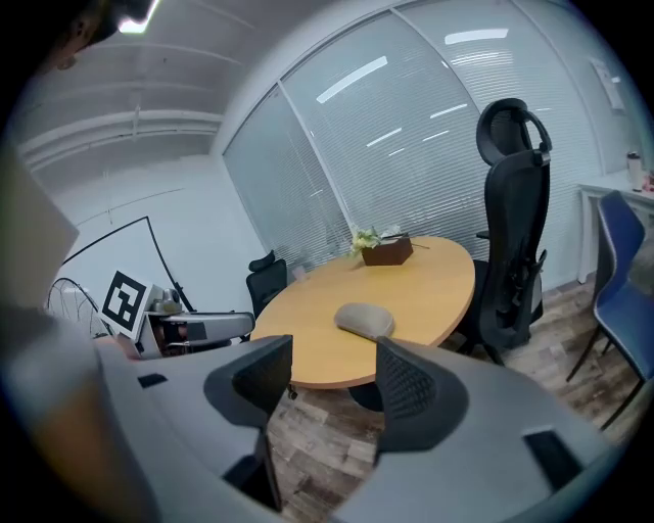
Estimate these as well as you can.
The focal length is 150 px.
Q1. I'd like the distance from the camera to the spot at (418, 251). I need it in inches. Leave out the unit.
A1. 24.7

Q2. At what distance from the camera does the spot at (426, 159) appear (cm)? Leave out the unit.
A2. 72.9

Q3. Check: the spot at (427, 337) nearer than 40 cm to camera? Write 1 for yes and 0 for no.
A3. 1

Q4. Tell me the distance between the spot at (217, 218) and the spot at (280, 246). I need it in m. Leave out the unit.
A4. 0.766

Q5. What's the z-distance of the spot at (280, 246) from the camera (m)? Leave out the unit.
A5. 1.559

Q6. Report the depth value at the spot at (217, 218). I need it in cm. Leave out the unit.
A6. 140.0

